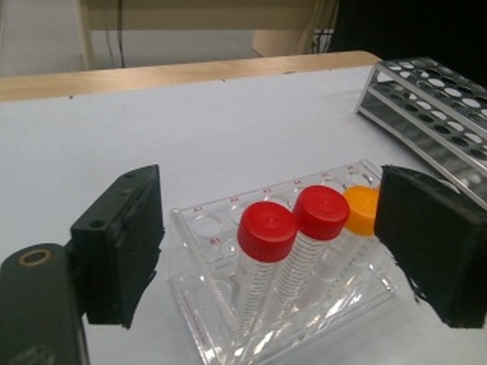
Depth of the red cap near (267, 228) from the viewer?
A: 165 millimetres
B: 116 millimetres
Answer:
B: 116 millimetres
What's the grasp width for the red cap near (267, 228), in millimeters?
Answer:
20 millimetres
